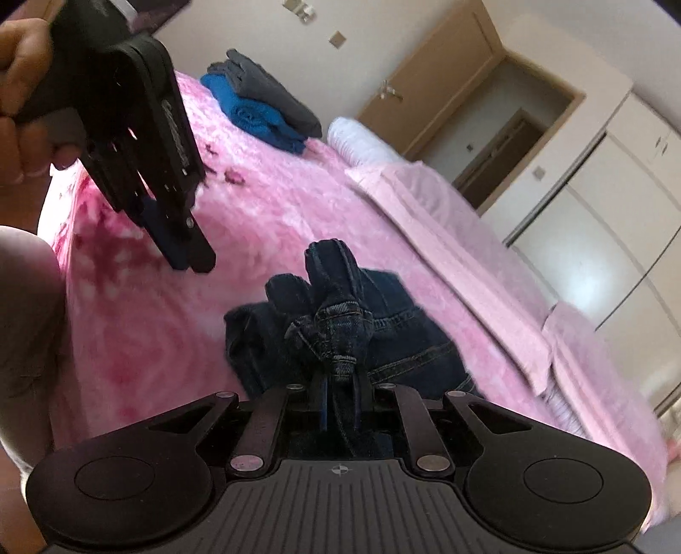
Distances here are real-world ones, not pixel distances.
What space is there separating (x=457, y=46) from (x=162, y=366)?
2128mm

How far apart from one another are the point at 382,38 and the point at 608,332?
2223 millimetres

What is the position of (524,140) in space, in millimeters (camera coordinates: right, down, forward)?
(1544, -1327, 2118)

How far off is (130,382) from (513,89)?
314.2 centimetres

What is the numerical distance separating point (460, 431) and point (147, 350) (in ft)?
0.560

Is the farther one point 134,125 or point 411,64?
point 411,64

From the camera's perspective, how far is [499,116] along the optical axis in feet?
7.162

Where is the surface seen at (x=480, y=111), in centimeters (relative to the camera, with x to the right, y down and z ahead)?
(121.8, -162.6, 224.4)

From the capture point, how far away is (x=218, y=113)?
0.579 meters

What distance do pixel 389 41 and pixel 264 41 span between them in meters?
0.702

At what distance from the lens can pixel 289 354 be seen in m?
0.150

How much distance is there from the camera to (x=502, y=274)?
2.428 feet

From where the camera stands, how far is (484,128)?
2252mm

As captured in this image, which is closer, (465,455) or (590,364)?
(465,455)

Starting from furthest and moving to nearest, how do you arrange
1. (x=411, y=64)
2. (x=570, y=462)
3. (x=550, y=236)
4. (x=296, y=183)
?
(x=550, y=236) → (x=411, y=64) → (x=296, y=183) → (x=570, y=462)

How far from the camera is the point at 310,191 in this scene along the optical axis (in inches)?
23.51

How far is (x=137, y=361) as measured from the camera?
153 mm

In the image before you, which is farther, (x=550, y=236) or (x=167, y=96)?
(x=550, y=236)

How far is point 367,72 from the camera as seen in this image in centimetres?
148.9

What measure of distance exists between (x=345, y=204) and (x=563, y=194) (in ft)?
5.663

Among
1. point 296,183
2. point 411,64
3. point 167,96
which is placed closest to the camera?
point 167,96

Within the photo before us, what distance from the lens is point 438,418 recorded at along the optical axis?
3.31 inches

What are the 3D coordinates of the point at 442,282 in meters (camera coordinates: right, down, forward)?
(0.251, -0.040, 0.768)
